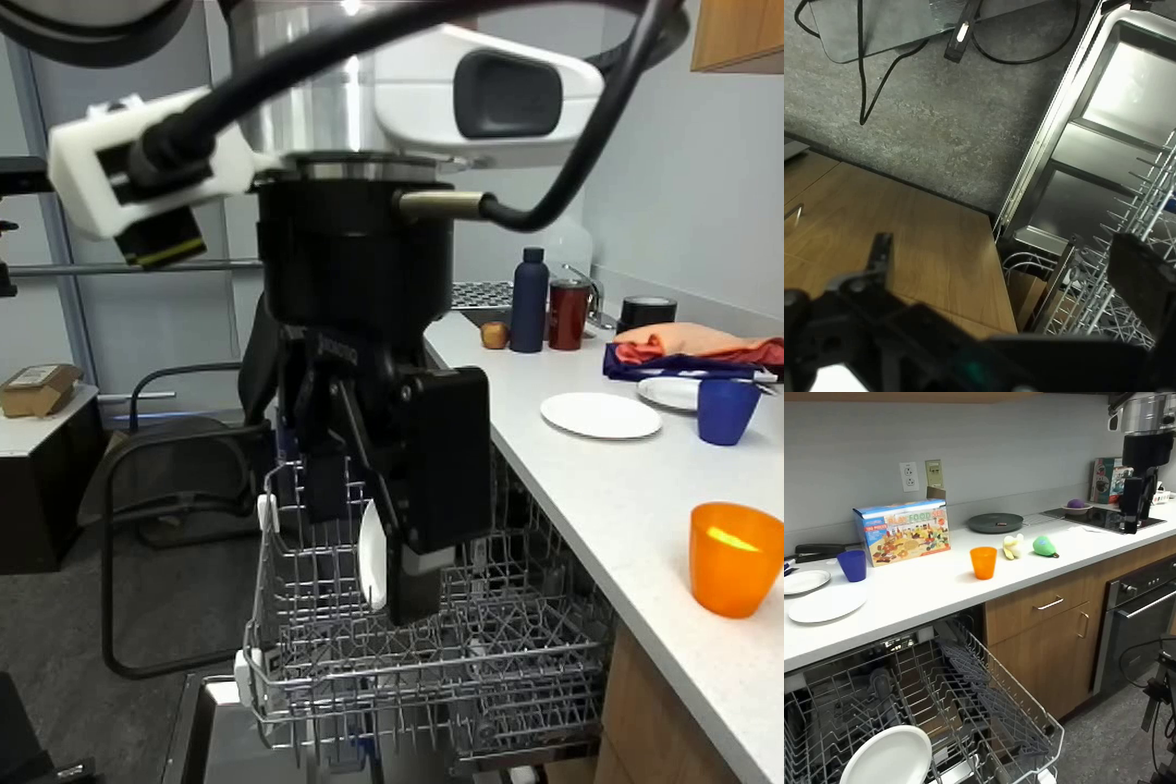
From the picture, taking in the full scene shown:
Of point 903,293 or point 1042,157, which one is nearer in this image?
point 903,293

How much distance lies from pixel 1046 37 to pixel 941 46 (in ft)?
1.01

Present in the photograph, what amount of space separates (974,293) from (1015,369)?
0.66 meters

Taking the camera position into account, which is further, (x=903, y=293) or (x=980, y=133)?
(x=980, y=133)

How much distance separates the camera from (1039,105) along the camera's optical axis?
1258 millimetres

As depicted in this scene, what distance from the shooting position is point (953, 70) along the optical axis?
1215 millimetres

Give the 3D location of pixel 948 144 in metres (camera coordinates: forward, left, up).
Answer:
(1.279, 0.100, 0.164)

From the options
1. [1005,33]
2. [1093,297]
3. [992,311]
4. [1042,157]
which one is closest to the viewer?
[1093,297]

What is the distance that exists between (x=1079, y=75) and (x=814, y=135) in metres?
0.82

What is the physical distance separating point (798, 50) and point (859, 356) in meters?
1.28

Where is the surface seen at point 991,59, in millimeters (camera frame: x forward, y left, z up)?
(1210, -32, 407)

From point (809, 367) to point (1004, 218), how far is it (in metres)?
1.02

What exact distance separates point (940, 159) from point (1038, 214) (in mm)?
370

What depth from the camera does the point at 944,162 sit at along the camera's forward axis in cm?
129.3

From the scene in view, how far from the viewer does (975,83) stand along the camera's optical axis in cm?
122.9

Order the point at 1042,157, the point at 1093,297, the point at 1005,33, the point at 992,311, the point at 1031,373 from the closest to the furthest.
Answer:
1. the point at 1031,373
2. the point at 1093,297
3. the point at 992,311
4. the point at 1042,157
5. the point at 1005,33

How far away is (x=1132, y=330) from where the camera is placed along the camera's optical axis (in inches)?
29.58

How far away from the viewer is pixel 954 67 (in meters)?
1.21

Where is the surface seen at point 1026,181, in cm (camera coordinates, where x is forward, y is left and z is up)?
(108.0, -11.9, 3.8)

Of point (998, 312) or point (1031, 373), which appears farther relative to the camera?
point (998, 312)

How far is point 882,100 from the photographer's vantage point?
4.039 ft

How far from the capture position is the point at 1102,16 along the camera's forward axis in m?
0.97

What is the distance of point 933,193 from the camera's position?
1.32 m
